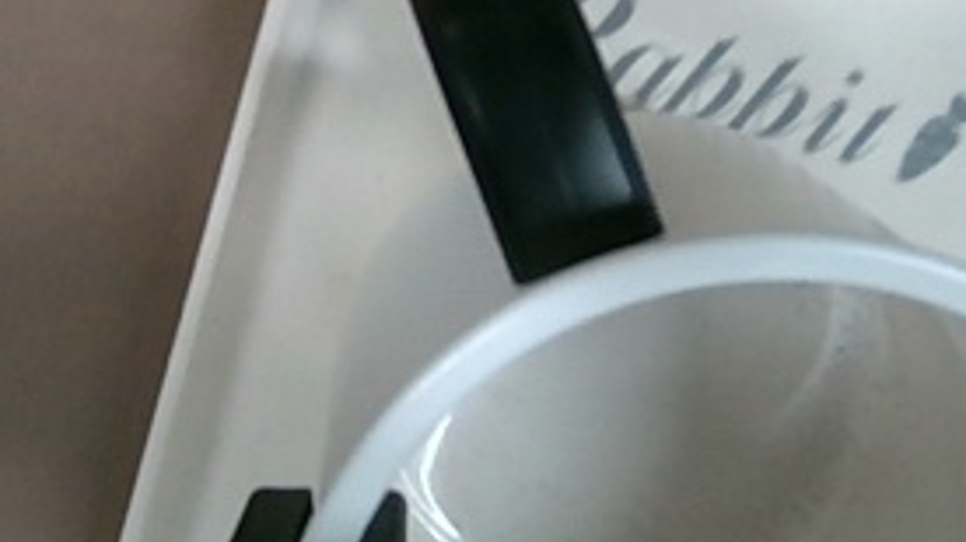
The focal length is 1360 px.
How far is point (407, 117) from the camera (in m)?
0.214
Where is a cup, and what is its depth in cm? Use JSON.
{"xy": [736, 442], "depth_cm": 21.1}
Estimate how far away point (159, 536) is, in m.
0.227
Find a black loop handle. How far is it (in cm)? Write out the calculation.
Position in the image: (544, 134)
Edge pixels: (453, 111), (597, 57)
Apparent size = sqrt((597 - 453)**2 + (111 - 57)**2) = 154 px
Real size ~ 1.4 cm
Depth = focal length * real size / apparent size = 1360 * 1.4 / 154 = 12.4 cm
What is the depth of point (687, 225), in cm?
13.6
